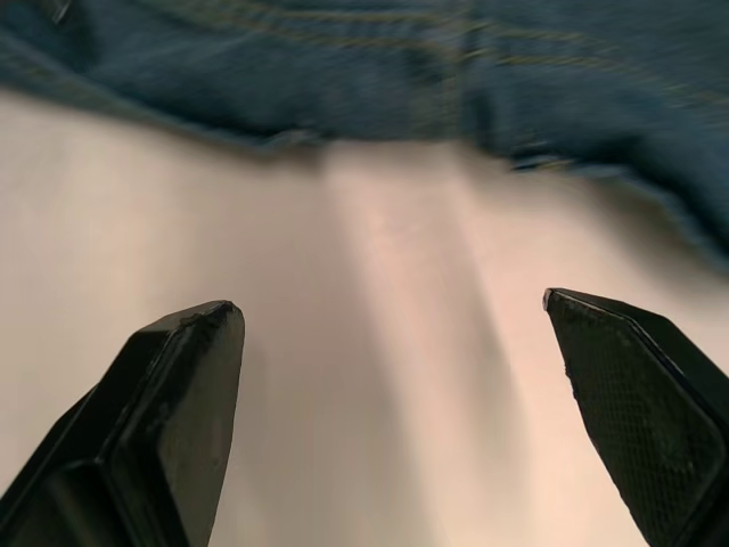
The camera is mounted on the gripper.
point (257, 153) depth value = 13.8 cm
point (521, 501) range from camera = 12.0 cm
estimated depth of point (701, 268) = 13.6 cm
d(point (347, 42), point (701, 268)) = 12.8 cm
